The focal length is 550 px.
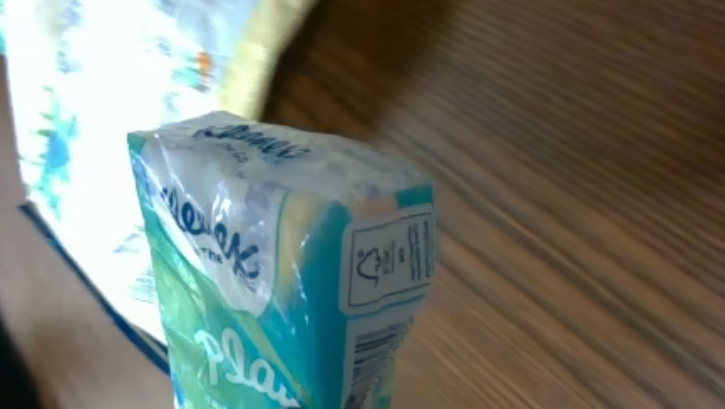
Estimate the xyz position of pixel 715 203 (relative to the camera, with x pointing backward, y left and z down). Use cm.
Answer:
(-11.8, -7.3, 0.0)

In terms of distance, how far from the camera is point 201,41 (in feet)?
0.531

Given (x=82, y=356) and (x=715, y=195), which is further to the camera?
(x=82, y=356)

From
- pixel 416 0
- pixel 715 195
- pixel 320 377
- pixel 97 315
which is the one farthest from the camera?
pixel 97 315

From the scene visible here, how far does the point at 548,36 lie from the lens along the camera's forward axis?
5.45 inches

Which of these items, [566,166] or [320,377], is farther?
[566,166]

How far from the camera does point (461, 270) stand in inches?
6.18

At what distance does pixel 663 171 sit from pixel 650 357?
42mm

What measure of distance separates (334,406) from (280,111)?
0.468ft

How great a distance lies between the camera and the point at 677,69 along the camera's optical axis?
122 millimetres

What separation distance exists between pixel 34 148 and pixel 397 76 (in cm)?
18.9

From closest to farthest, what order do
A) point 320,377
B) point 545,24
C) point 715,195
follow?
point 320,377, point 715,195, point 545,24

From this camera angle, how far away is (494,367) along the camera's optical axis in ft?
0.498

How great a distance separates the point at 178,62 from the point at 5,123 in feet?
1.016

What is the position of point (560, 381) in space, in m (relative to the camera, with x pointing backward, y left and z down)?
(-0.140, -0.051, 0.045)

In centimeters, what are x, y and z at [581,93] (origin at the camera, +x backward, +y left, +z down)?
(-13.4, -5.2, -2.6)

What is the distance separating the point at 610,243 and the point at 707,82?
39mm

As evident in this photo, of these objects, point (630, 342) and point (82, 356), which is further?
point (82, 356)

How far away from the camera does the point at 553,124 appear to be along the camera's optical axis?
0.456 feet

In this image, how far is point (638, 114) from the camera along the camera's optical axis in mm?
127

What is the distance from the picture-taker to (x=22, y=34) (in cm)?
23.4

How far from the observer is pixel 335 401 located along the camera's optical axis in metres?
0.075
